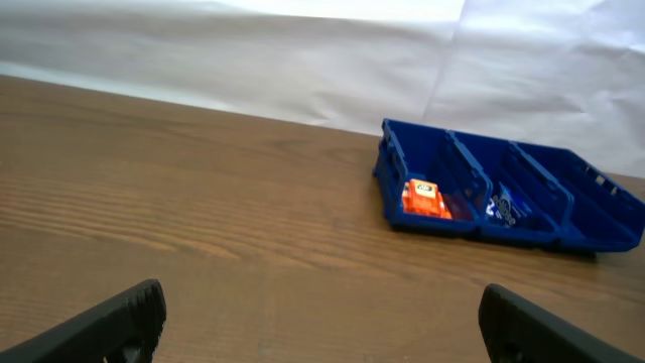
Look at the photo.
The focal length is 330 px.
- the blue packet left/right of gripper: right
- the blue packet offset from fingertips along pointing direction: 289 mm
